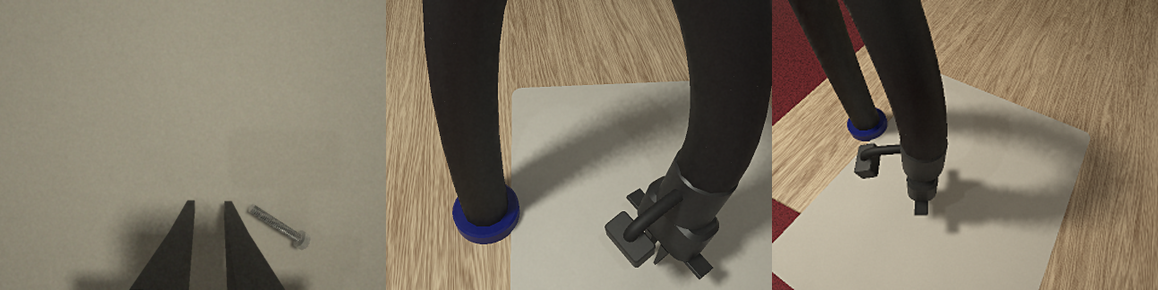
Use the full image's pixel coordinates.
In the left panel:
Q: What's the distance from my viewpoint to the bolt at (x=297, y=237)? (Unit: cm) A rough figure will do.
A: Around 14 centimetres
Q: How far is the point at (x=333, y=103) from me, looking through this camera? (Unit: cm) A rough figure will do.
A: Around 13 centimetres
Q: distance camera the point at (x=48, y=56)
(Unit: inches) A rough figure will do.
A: Around 5 inches
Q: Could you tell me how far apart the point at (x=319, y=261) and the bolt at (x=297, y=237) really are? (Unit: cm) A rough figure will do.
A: Around 3 centimetres
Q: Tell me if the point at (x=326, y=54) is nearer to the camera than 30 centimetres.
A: Yes
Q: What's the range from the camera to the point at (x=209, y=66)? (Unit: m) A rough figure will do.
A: Around 0.13 metres
